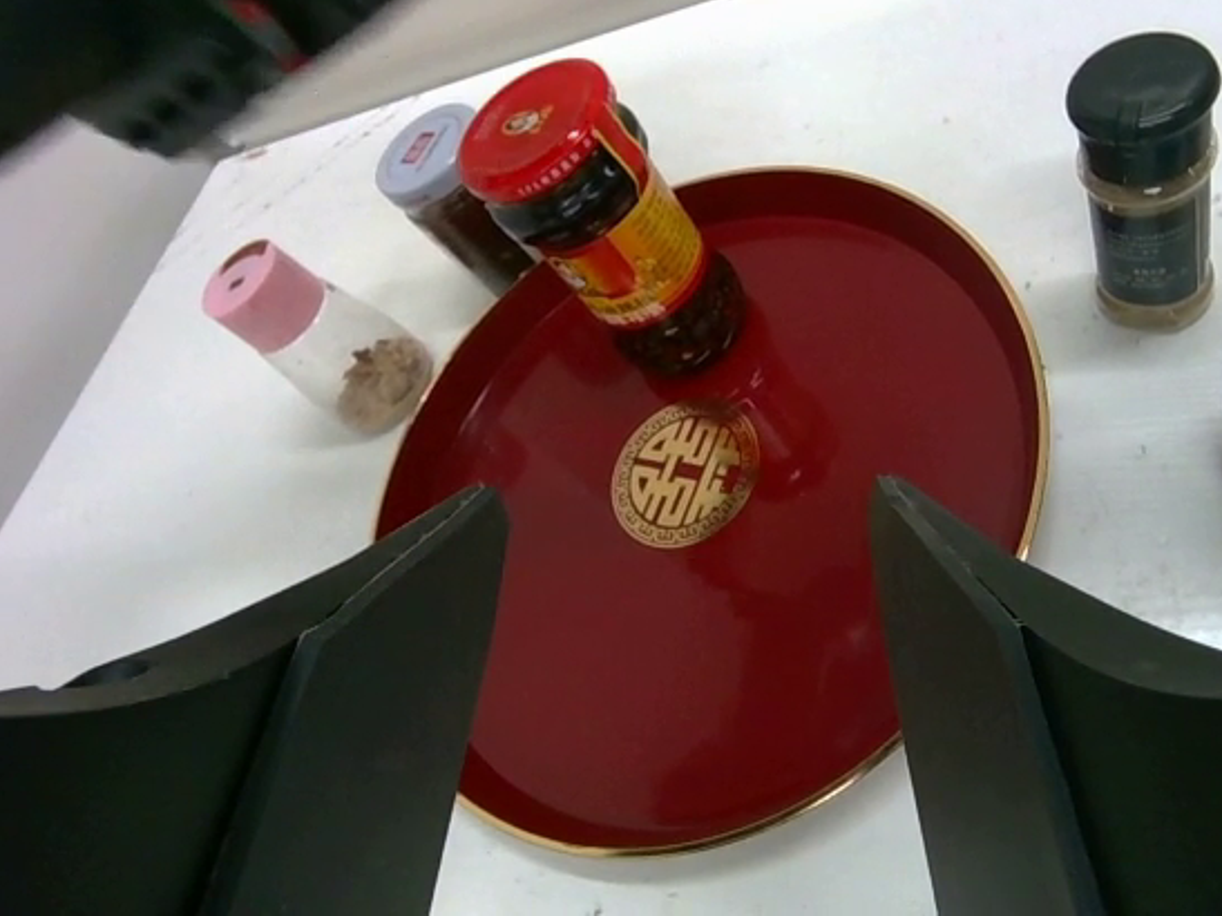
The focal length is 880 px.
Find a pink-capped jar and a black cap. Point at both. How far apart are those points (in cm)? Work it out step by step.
Pink-capped jar: at (356, 363), depth ≈ 45.7 cm
Black cap: at (1144, 90), depth ≈ 25.2 cm
Difference in the image plane ≈ 32.0 cm
Depth difference = 45.7 - 25.2 = 20.5 cm
Total distance = √(difference in the image plane² + depth difference²) = √(32.0² + 20.5²) = 38.0 cm
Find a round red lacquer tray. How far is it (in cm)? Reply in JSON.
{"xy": [689, 691], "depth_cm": 32.3}
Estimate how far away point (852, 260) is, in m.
0.399
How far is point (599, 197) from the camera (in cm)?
31.6
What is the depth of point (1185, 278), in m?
0.302
